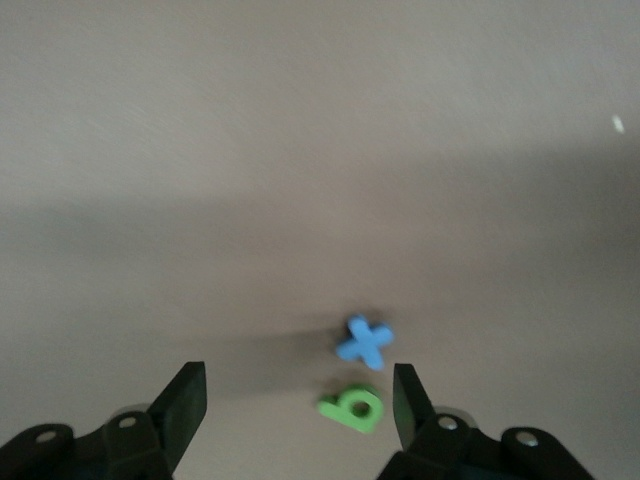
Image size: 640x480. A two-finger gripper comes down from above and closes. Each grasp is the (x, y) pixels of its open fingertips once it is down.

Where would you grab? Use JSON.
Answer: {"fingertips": [[349, 369], [353, 440]]}

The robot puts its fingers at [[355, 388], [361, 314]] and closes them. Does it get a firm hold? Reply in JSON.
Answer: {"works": false, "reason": "blocked"}

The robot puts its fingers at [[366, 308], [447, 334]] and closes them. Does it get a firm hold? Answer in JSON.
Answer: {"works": false, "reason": "slips"}

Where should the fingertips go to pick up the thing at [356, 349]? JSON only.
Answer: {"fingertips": [[322, 326], [404, 351]]}

